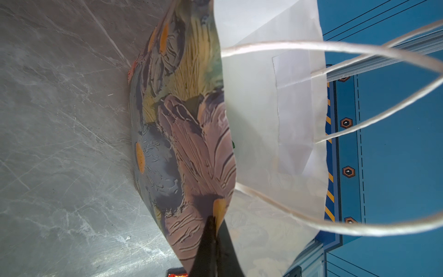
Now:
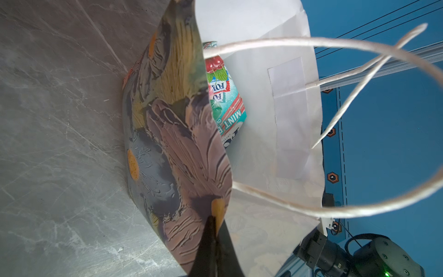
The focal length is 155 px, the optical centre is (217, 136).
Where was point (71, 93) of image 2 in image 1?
[76, 88]
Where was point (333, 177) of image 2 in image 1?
[349, 171]
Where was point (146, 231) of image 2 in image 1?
[152, 221]
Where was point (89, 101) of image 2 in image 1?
[94, 96]
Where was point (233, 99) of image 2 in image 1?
moved
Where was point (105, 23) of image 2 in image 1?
[107, 18]
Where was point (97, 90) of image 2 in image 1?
[101, 85]
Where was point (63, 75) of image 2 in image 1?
[69, 71]
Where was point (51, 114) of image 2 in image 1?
[59, 109]
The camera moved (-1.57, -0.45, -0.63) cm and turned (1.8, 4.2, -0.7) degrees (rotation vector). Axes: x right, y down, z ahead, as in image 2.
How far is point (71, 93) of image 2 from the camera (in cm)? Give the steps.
In image 1: (76, 88)
Lens distortion: small
Corrected for the turn = (76, 88) rotated by (-1.8, -4.2, 0.7) degrees = (56, 88)
Parallax in x = 56 - 71 = -15 px
Pixels from centre = 56 - 217 = -161 px
Depth = (focal length * move right - pixels from centre * move ahead) / parallax = (155 * (-1.57) - (-161) * (-0.63)) / (-15) = (-243.35 - 101.43) / (-15) = -344.78 / (-15) = 23.0 cm
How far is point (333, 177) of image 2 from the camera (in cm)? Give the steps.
In image 1: (349, 171)
Lens distortion: small
Corrected for the turn = (349, 171) rotated by (-1.8, -4.2, 0.7) degrees = (331, 175)
Parallax in x = 331 - 333 = -2 px, too small to triangulate
Depth by eye: about 79.8 cm
